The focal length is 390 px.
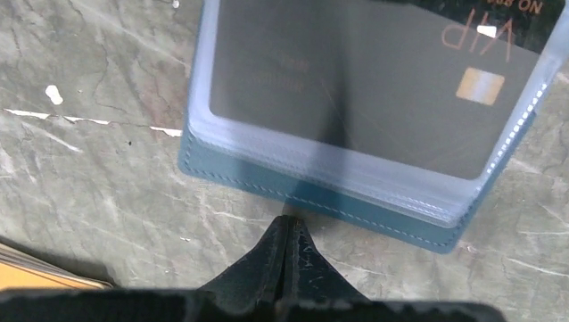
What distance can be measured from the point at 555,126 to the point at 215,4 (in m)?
0.11

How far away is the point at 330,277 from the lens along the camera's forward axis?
0.09 meters

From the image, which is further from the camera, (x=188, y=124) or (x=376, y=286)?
(x=376, y=286)

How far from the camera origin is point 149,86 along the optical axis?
5.43 inches

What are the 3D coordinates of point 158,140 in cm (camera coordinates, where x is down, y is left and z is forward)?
(-0.7, 4.7, 14.6)

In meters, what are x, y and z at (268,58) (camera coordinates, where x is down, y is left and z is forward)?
(-0.029, 0.005, 0.113)

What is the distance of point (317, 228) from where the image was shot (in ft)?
0.49

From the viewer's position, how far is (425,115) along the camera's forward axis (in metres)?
0.11

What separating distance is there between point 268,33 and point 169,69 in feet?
0.14

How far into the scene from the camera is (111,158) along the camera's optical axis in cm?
15.4

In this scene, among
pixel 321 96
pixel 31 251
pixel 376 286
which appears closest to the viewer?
pixel 321 96

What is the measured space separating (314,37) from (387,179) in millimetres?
51

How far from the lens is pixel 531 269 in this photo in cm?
14.0

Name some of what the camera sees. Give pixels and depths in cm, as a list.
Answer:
- pocket (430, 198): 12.6 cm
- holder (324, 198): 13.4 cm

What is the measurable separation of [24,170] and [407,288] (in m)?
0.17

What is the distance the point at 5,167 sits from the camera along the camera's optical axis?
0.17 metres

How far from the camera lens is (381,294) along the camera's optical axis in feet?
0.52

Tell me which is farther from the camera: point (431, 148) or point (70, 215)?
point (70, 215)
